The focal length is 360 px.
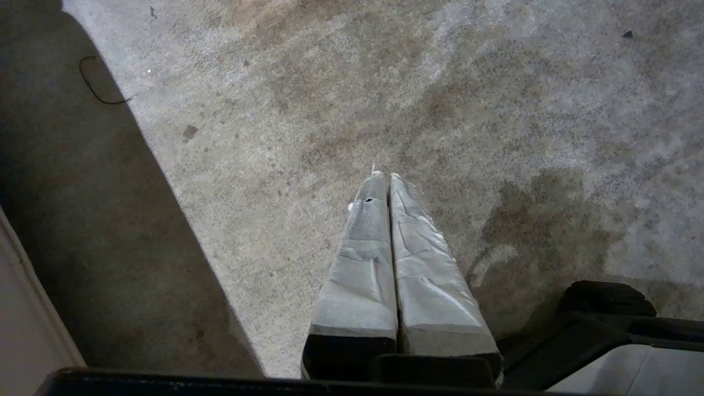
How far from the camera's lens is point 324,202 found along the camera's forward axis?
55.3 centimetres

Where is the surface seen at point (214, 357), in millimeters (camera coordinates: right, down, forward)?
(-223, 251, 577)

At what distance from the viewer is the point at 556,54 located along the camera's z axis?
20.65 inches

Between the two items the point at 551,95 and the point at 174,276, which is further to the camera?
the point at 174,276

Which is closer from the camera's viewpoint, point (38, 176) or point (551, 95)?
point (551, 95)

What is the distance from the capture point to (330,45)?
0.537m

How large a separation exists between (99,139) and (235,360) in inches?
16.35

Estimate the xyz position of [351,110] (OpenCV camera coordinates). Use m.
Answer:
(0.000, -0.142, 0.542)

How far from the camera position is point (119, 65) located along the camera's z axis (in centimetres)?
55.2

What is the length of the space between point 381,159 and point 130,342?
50.6cm

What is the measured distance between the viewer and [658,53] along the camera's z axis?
0.519m

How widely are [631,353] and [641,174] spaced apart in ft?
1.149

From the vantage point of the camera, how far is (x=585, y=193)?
536 millimetres

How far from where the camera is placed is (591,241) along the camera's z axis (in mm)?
541

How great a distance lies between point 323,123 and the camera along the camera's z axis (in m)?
0.545

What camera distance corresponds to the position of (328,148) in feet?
1.794

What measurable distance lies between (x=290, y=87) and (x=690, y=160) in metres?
0.612

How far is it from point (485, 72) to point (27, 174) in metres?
0.739

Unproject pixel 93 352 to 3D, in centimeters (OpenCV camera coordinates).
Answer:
(-42.6, 24.5, 58.3)

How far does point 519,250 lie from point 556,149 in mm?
163
